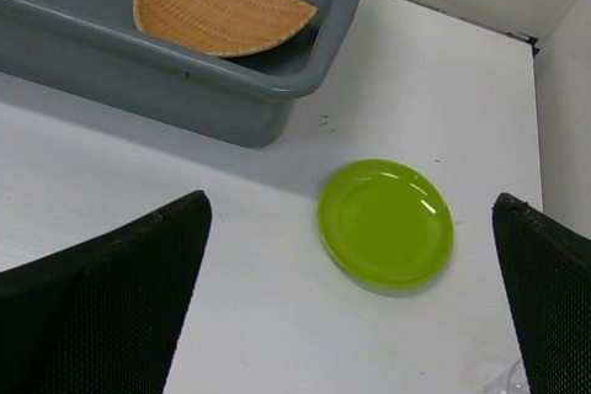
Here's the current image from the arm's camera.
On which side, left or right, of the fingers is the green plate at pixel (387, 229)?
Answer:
right
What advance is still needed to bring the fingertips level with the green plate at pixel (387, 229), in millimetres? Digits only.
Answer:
177
